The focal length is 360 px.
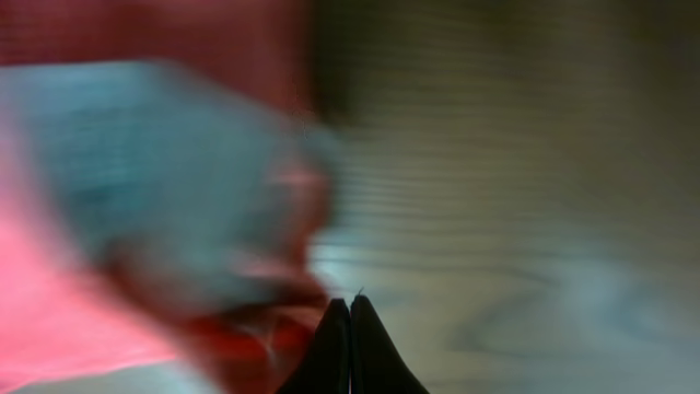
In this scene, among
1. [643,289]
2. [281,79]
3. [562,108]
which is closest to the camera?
[281,79]

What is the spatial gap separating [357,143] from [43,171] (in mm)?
114

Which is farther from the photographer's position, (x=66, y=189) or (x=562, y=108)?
(x=562, y=108)

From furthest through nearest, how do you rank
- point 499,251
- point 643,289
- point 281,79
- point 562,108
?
1. point 643,289
2. point 499,251
3. point 562,108
4. point 281,79

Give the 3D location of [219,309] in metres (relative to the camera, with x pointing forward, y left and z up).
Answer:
(0.158, 0.057, -0.051)

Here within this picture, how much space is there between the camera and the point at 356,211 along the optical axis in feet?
0.500

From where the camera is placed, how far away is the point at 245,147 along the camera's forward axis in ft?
0.443

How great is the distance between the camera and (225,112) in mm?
129

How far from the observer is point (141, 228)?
0.457 ft

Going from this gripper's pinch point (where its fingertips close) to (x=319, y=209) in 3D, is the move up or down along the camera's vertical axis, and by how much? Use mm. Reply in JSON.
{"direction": "up", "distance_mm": 29}

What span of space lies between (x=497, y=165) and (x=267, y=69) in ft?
0.340

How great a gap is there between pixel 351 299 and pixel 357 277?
13mm

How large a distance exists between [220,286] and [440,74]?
0.414ft

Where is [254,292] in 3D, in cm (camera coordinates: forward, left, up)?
(15.8, 4.1, -4.3)

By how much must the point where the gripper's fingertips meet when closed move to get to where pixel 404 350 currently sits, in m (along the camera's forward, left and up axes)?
(0.095, -0.031, -0.048)

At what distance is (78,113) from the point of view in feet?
0.396

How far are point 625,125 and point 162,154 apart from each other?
7.74 inches

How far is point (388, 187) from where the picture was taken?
15.1 cm

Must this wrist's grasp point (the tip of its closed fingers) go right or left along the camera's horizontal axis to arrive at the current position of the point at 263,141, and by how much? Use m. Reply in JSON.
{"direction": "left", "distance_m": 0.032}

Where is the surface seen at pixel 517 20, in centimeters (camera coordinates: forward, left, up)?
(13.2, -6.4, 6.6)

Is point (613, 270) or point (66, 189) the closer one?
point (66, 189)

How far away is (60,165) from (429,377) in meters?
0.203

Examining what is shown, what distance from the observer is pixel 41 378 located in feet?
0.511

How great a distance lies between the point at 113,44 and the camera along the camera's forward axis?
0.115 metres

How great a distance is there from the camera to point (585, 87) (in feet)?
0.485

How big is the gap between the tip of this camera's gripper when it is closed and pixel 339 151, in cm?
7.0

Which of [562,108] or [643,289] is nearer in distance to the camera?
[562,108]
